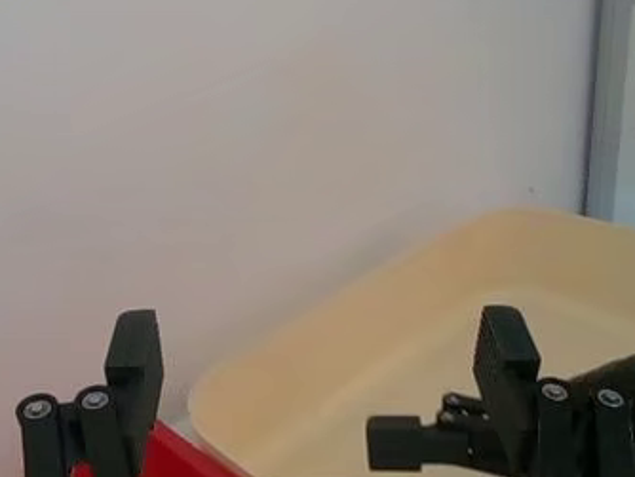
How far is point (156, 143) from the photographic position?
1.547ft

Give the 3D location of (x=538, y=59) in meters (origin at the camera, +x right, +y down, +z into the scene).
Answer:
(0.220, -0.177, 0.750)

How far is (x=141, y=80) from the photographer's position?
0.453 m

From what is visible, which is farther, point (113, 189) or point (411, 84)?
point (411, 84)

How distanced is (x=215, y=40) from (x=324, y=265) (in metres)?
0.207

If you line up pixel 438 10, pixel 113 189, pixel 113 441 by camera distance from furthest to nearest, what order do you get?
1. pixel 438 10
2. pixel 113 189
3. pixel 113 441

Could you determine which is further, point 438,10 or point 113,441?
point 438,10

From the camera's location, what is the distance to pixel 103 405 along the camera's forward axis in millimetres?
154

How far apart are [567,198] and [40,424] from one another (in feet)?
2.610

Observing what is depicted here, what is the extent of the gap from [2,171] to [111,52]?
0.305ft

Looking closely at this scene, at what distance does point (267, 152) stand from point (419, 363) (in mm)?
209

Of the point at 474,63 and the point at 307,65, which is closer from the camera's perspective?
the point at 307,65

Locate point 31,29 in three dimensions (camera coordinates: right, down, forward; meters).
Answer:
(-0.152, -0.111, 0.400)

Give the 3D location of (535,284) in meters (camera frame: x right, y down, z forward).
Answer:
(0.195, 0.041, 0.672)

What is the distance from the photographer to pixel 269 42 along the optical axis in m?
0.514

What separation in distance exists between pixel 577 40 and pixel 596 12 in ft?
0.133

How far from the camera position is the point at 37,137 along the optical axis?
415 mm

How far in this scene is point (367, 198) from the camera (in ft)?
2.060

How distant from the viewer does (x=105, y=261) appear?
0.465 metres

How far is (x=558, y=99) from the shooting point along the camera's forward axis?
0.796 meters

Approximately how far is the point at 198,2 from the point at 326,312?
0.232 metres

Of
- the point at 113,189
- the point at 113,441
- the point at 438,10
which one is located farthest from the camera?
the point at 438,10

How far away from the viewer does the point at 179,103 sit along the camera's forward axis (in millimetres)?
476
